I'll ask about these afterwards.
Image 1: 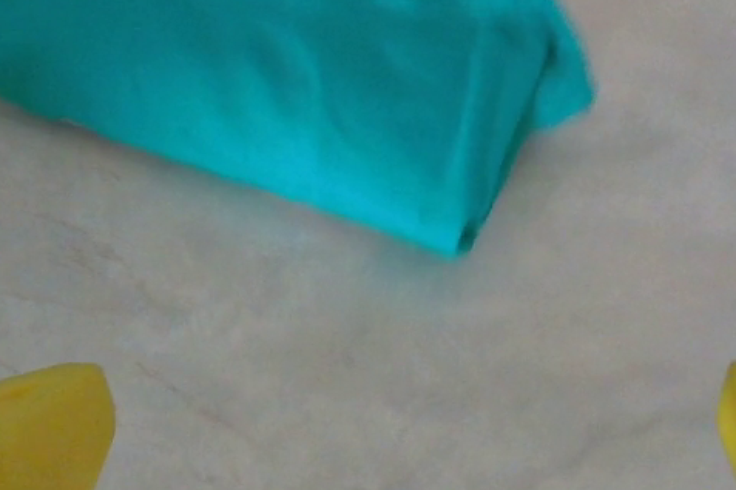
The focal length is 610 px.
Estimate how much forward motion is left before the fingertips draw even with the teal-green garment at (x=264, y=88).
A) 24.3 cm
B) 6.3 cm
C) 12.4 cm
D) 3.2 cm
C)
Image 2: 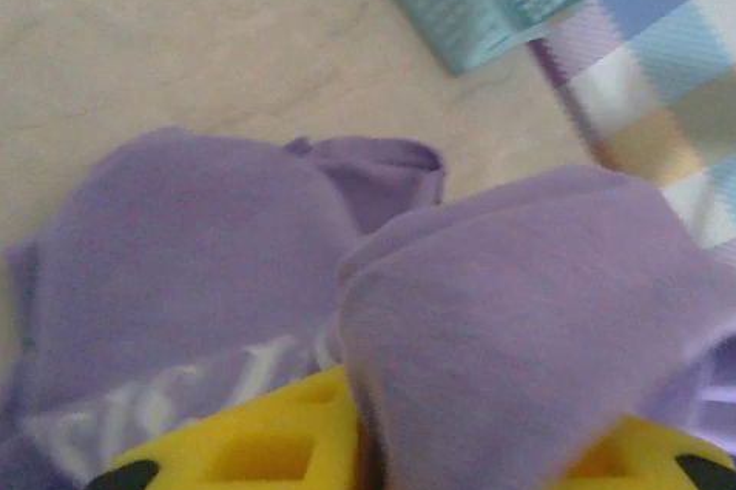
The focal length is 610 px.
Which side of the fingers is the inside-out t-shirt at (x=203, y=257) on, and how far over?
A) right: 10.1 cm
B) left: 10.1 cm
B)
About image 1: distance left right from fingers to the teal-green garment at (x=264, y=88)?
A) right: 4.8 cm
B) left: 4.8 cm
B)
